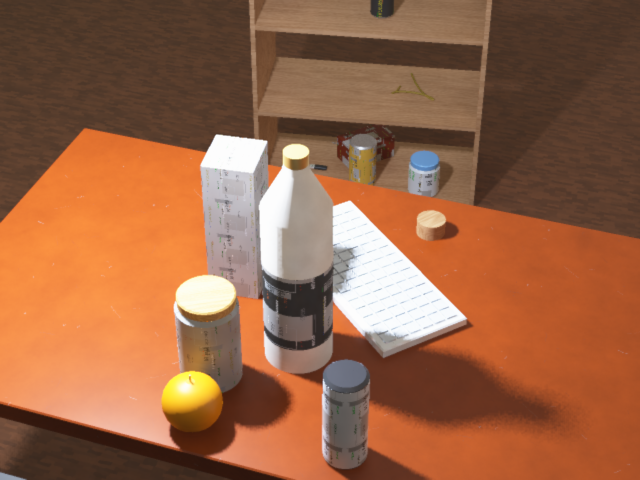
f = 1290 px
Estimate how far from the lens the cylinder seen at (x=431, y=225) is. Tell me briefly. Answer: 1.84 metres from the camera.
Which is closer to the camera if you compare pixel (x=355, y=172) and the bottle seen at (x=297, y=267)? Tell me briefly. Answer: That would be the bottle seen at (x=297, y=267).
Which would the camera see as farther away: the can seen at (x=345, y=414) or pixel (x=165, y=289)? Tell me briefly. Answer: I'd go with pixel (x=165, y=289).
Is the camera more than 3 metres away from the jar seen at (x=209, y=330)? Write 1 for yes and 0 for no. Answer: 0
